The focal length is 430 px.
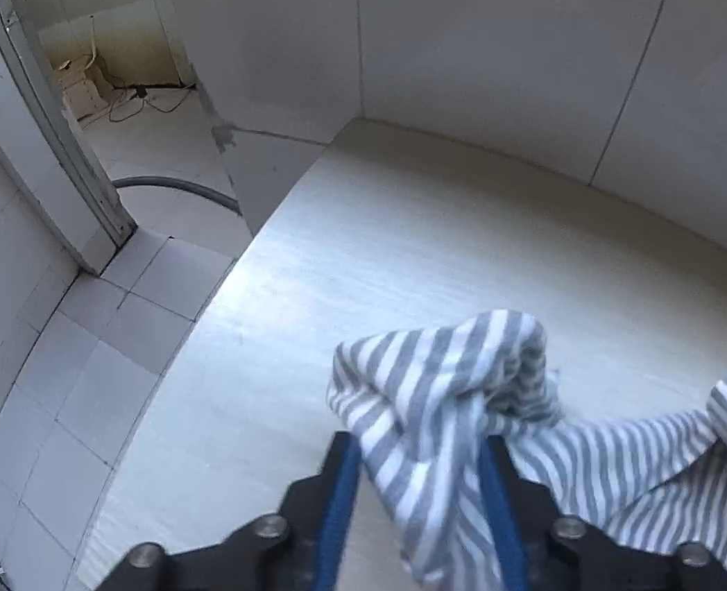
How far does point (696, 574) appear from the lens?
49 mm

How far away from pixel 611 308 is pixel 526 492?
0.807ft

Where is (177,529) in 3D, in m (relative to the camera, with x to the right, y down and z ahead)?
(-0.124, 0.143, 0.223)

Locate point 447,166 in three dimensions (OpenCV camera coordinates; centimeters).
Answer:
(7.1, -11.6, 36.1)

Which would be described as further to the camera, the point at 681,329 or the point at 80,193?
the point at 80,193

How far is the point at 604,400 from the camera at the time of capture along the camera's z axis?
244mm

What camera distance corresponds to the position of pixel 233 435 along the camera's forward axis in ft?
0.834

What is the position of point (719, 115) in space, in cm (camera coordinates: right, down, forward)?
(23.4, -13.4, 19.6)

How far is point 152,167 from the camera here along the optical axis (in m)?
1.728

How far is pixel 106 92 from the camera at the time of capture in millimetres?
2124

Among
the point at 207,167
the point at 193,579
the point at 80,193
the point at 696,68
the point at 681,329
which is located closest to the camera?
the point at 193,579

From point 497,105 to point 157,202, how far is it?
162.4cm

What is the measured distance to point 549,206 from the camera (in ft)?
1.093

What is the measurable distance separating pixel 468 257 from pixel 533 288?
5.4cm

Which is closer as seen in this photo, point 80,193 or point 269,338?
point 269,338

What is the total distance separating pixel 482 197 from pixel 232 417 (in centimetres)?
25.8

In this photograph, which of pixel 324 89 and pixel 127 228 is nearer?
pixel 324 89

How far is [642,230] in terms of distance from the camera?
316mm

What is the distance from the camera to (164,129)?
74.17 inches

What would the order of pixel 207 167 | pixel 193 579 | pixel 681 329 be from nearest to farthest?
1. pixel 193 579
2. pixel 681 329
3. pixel 207 167

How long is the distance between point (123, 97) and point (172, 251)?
1.585m

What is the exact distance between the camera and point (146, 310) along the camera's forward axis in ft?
4.281

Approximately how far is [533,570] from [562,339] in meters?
0.232
